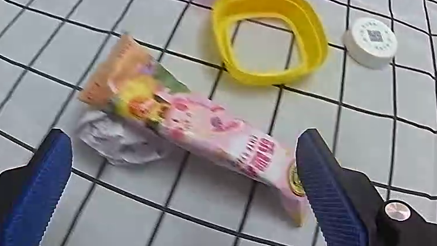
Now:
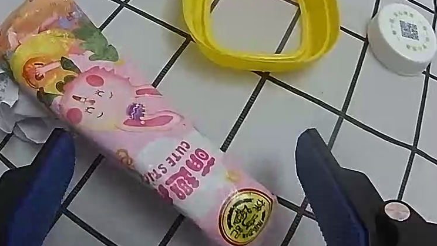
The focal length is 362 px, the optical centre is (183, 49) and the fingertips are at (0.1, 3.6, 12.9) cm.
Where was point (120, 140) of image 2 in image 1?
[213, 142]
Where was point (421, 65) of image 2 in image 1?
[388, 58]
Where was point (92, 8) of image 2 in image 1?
[154, 56]
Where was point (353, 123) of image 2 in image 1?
[350, 108]
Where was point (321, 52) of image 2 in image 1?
[318, 64]
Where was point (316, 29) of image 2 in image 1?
[310, 47]
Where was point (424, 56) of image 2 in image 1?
[389, 52]
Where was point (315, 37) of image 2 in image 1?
[310, 53]
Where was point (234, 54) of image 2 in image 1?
[259, 74]
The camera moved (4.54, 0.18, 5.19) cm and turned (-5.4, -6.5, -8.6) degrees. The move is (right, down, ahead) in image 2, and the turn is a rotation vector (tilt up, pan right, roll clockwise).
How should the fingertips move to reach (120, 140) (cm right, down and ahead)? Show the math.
Same point in image 1: (213, 142)
Lens distortion: small
Corrected for the turn = (213, 142) rotated by (5.4, 6.5, 8.6) degrees = (242, 114)
Shift in x = 242 - 120 = 122 px
Pixels from centre = 242 - 183 = 59 px
Depth = (focal length * move right - pixels from centre * move ahead) / shift = (362 * 4.54 - 59 * 5.19) / 122 = (1643.48 - 306.21) / 122 = 1337.27 / 122 = 11.0 cm
Right of the camera = (x - centre x) * depth / focal length = (120 - 183) * 11.0 / 362 = -1.9 cm
Down from the camera = (y - centre y) * depth / focal length = (140 - 49) * 11.0 / 362 = 2.8 cm
From the fingertips = (right, down, depth) - fingertips = (-1.9, 2.8, 11.0) - (0.1, 3.6, 12.9) = (-2.0, -0.8, -1.9) cm
Is that point where the fingertips would close? maybe
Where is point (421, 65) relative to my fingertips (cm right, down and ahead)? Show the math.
Same point in image 1: (388, 58)
Lens distortion: too large to triangulate
Depth: about 14.9 cm
Right of the camera: about 11.6 cm
Down from the camera: about 0.7 cm
From the fingertips = (right, down, depth) - fingertips = (11.6, 0.7, 14.9) - (0.1, 3.6, 12.9) = (11.5, -2.9, 2.0) cm
Is that point where the fingertips would close? no
